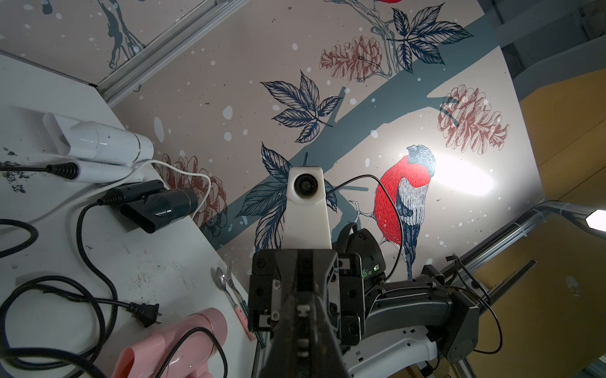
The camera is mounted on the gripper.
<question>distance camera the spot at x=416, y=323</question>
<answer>about 33.1 centimeters</answer>
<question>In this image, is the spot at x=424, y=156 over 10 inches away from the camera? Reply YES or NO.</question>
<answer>YES</answer>
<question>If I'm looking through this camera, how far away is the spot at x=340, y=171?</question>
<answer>about 61.7 centimeters</answer>
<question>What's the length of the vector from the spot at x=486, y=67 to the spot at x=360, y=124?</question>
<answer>about 36.8 centimeters</answer>
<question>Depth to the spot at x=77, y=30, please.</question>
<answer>about 43.1 centimeters</answer>
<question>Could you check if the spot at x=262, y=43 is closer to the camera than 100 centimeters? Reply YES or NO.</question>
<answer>YES</answer>
